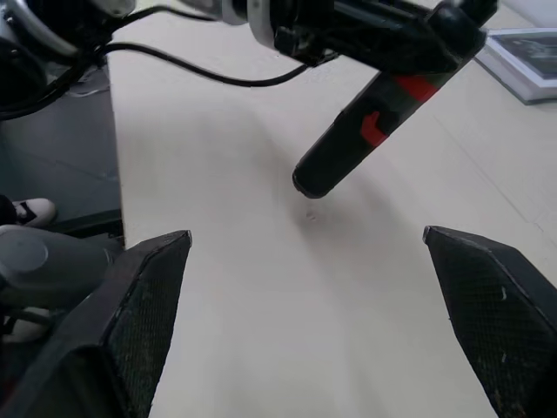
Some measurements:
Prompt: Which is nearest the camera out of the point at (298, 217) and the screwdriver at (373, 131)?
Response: The screwdriver at (373, 131)

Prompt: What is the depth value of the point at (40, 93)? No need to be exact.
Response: Approximately 267 mm

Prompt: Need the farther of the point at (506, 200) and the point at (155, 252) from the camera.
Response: The point at (506, 200)

